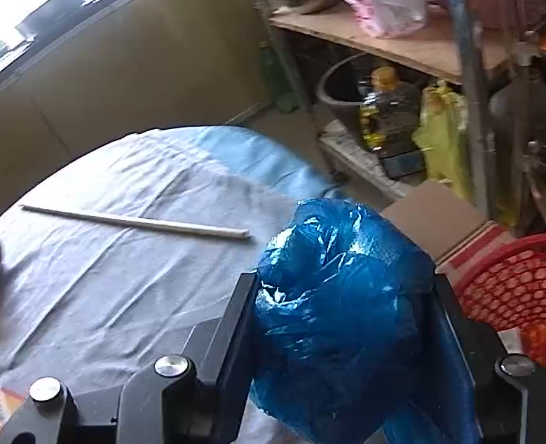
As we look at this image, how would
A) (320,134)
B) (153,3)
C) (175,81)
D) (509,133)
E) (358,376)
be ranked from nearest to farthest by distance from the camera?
(358,376), (509,133), (320,134), (153,3), (175,81)

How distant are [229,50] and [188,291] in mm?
1357

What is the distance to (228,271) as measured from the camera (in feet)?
1.374

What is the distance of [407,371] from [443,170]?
2.280 ft

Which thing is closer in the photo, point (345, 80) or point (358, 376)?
point (358, 376)

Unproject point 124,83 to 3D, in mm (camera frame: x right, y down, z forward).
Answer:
(-567, -493, 1480)

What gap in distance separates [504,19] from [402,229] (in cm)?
31.8

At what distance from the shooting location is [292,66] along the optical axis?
108.1 centimetres

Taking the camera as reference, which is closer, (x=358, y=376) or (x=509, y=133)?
(x=358, y=376)

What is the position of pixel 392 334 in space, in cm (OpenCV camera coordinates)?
(2.6, 2.6, 9.3)

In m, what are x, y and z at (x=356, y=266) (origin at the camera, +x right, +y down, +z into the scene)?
(0.020, 0.011, 0.102)

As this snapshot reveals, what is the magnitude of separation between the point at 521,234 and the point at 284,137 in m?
1.103

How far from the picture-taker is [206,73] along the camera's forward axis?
1.584 metres

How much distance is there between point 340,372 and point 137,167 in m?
0.601

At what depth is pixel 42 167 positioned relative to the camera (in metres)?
1.503

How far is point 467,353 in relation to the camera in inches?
3.17

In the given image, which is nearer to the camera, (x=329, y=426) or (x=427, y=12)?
(x=329, y=426)

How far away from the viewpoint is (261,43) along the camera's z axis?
1.598 metres

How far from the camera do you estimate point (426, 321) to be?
10.0cm

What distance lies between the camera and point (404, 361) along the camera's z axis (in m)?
0.096

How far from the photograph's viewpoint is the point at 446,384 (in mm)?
84

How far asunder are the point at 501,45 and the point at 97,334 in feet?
2.050

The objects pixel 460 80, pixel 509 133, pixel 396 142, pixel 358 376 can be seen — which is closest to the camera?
pixel 358 376
